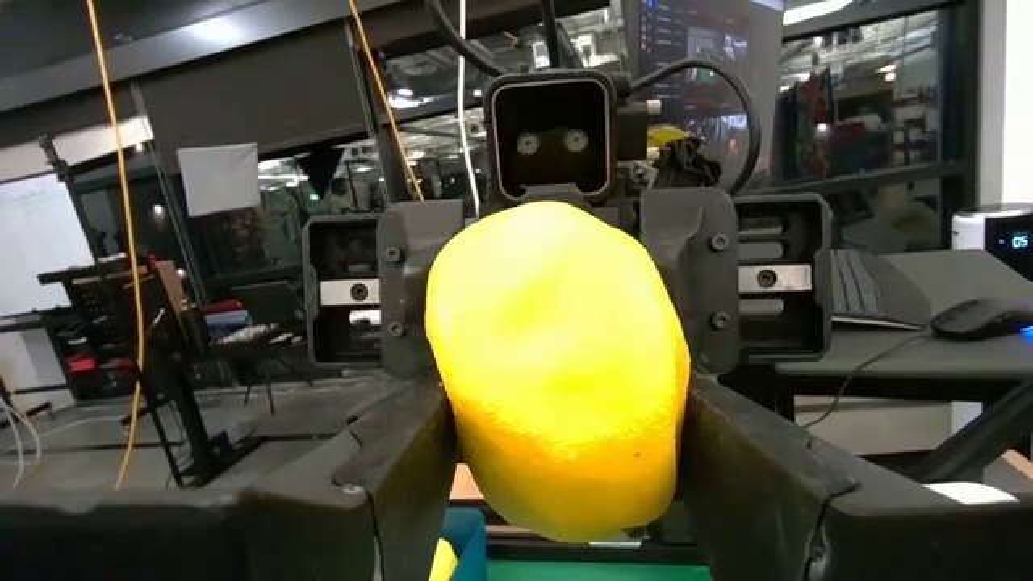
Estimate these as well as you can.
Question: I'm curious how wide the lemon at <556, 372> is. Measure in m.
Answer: 0.040 meters, roughly.

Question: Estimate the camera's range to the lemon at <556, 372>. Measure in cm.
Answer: 7.8 centimeters from the camera.

